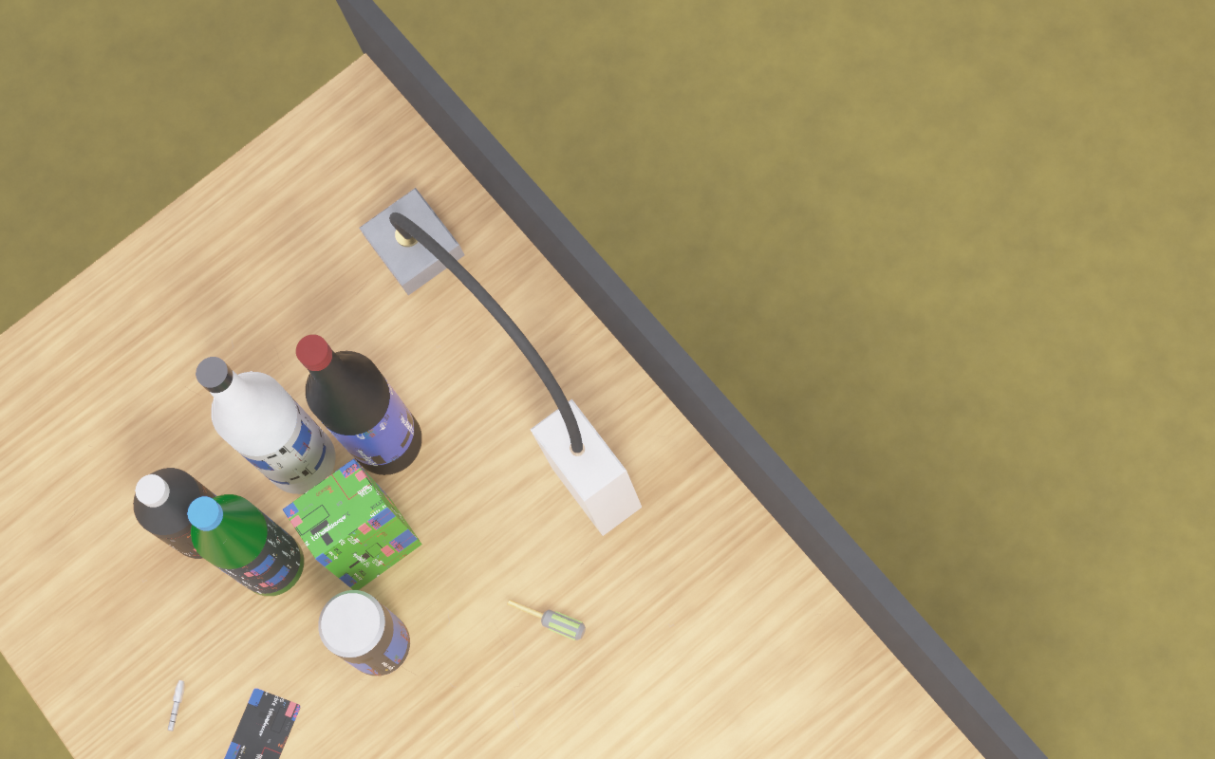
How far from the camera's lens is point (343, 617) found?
184.8 cm

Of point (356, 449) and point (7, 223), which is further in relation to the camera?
point (7, 223)

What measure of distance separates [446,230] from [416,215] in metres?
0.038

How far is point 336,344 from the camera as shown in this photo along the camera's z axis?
2.069 metres

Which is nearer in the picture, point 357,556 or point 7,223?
point 357,556

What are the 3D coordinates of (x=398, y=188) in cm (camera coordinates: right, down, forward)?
(-23.2, -21.2, 211.8)

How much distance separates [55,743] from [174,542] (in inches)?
39.63

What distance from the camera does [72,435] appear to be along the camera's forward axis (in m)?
2.073

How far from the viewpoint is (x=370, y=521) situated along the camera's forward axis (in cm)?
184.0

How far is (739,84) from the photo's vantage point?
2.993 meters

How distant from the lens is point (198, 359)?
6.835 feet

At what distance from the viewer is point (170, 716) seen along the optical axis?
1964mm

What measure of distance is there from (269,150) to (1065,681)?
1.322m

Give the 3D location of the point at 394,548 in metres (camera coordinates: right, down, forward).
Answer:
(-0.217, 0.173, 1.945)

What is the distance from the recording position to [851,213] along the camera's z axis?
2905mm

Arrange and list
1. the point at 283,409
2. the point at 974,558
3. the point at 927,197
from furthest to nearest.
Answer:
1. the point at 927,197
2. the point at 974,558
3. the point at 283,409

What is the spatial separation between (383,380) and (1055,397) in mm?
1266
